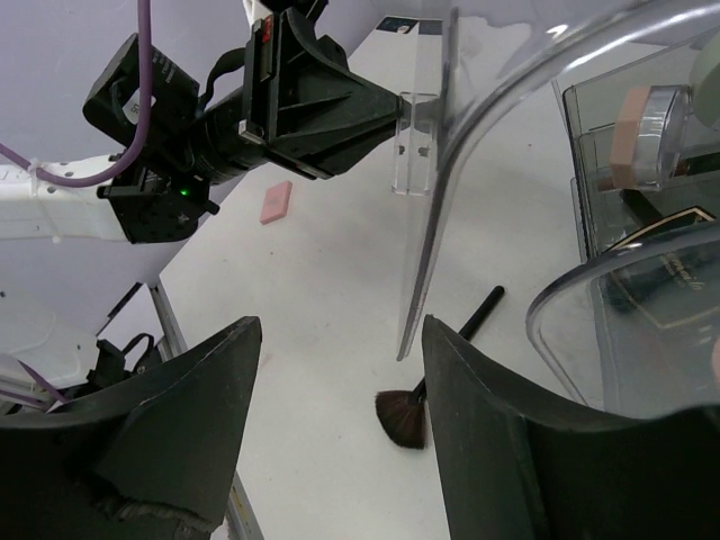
Prompt: depth of the surface at (336, 136)
(Unit: mm) Reply in plain English.
Response: About 264 millimetres from the camera.

Prompt: How far away from the viewer does the green indicator light at (183, 191) sit (mm)? Reply in plain English.
Response: Estimated at 360 millimetres.

Prompt: What's the front-to-back distance from the surface at (317, 419) to the surface at (293, 241), relative to the camera (mm)? Reply in plain English.
Response: That's about 188 millimetres.

